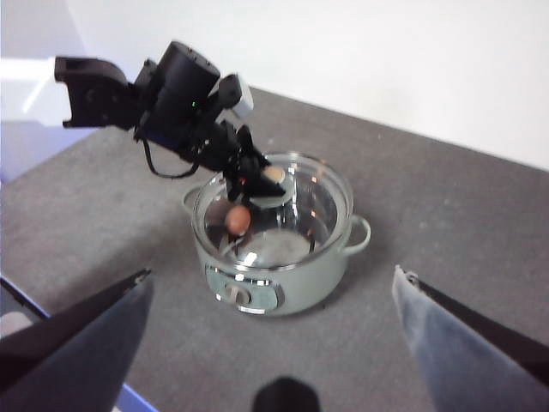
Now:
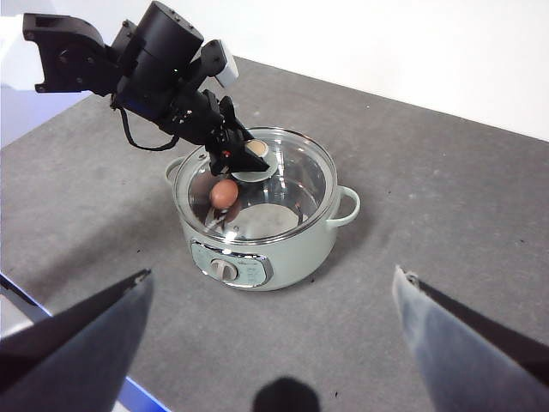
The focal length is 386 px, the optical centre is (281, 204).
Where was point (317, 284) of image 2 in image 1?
[328, 311]
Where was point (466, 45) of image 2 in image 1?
[474, 79]
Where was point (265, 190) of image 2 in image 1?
[278, 218]
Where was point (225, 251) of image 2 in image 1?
[238, 277]
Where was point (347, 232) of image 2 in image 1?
[359, 259]
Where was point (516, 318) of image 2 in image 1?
hidden
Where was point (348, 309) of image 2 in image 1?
[359, 336]
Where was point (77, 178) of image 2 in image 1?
[97, 202]
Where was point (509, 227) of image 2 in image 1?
[519, 257]
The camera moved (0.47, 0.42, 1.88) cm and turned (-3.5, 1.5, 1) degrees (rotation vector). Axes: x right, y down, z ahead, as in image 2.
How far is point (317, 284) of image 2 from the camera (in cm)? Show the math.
Match in image 1: (328, 311)
Lens distortion: small
Without the rotation = (328, 311) rotated by (3.5, -1.5, -1) degrees = (319, 285)
Shift in x = 319 − 317 = 2 px, too small to triangulate
Estimated depth ≈ 59.5 cm
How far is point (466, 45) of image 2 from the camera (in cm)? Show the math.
Match in image 1: (474, 79)
Lens distortion: small
Without the rotation = (474, 79) rotated by (3.5, -1.5, -1) degrees = (463, 51)
Shift in y = 51 − 45 = 6 px, too small to triangulate
Estimated depth ≈ 74.8 cm
